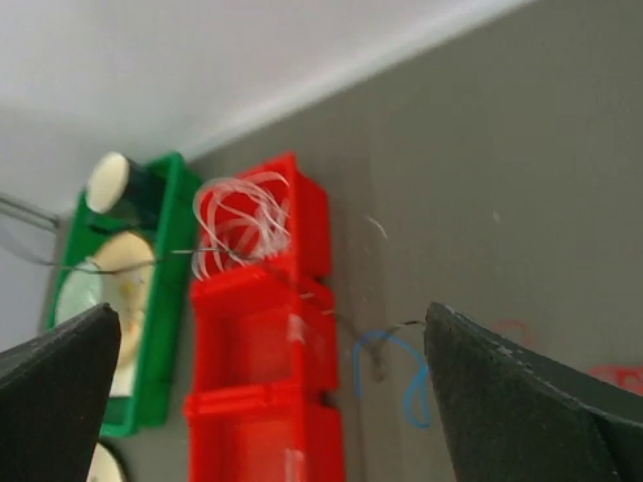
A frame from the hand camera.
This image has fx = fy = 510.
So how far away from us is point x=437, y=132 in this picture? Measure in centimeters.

53.5 centimeters

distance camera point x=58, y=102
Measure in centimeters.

70.2 centimeters

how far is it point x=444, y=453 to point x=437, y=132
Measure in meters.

0.308 meters

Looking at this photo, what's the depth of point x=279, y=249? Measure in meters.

0.530 meters

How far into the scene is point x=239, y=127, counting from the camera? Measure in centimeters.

73.1 centimeters

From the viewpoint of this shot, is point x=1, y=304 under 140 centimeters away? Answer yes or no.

yes

